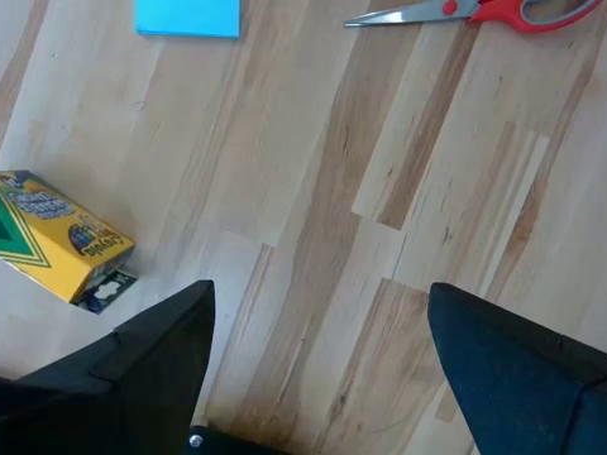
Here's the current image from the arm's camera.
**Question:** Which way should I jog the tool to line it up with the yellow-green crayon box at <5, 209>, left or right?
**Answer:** From what I can see, left.

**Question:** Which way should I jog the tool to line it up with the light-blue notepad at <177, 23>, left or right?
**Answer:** From what I can see, left.

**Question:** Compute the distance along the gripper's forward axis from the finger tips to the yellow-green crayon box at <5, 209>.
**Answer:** Something like 13.8cm.

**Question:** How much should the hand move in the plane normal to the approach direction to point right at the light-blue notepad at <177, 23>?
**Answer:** You'd move 9.8cm to the left and 9.8cm up.

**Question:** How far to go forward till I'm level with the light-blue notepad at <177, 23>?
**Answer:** Around 24.3cm to go.

